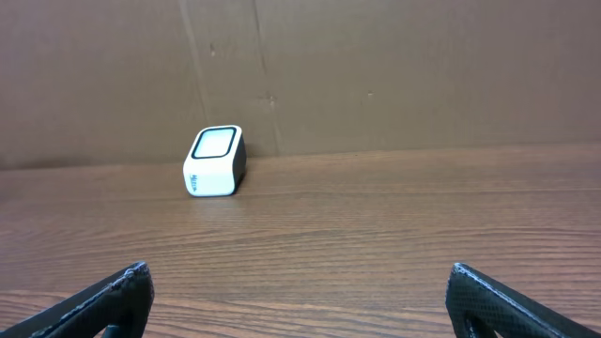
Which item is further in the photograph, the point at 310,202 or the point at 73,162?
the point at 73,162

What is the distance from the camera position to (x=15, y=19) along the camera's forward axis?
2.114 ft

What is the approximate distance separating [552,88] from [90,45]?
886mm

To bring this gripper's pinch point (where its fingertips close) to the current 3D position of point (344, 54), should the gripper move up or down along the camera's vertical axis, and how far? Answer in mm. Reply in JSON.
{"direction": "up", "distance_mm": 238}

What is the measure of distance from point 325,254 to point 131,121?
1.875ft

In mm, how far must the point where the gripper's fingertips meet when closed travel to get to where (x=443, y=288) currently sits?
266

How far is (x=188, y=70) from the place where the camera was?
619 millimetres

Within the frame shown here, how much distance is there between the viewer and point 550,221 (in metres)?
0.369

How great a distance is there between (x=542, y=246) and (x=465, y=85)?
0.307 metres

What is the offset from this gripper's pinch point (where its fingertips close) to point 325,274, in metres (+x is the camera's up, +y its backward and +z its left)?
(-0.084, -0.243, -0.031)

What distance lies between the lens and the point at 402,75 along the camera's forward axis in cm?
54.6

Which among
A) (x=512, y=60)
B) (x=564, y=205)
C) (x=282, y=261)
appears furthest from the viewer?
(x=512, y=60)

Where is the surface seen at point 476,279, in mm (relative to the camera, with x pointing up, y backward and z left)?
(-30, -80, -47)

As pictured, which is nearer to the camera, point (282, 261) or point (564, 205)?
point (282, 261)

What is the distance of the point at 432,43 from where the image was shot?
51.5 cm

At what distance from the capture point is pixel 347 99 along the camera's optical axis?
58.4cm

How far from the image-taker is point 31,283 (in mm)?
386

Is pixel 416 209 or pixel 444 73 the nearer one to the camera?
pixel 416 209

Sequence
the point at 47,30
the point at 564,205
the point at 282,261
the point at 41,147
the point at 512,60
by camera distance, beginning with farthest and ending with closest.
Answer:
the point at 41,147, the point at 47,30, the point at 512,60, the point at 564,205, the point at 282,261

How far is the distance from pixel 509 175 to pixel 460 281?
18.86 inches

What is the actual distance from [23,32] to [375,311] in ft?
2.868

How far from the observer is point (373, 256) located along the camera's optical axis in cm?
35.3

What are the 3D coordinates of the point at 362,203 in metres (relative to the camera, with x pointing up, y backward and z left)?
(-0.054, -0.456, -0.098)

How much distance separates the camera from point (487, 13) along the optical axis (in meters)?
0.483

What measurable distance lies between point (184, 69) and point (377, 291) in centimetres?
54.8

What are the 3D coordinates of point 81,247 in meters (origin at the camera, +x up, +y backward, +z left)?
(-0.118, -0.442, 0.317)

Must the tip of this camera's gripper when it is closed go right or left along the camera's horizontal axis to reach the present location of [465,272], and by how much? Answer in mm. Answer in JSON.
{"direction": "right", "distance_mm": 47}
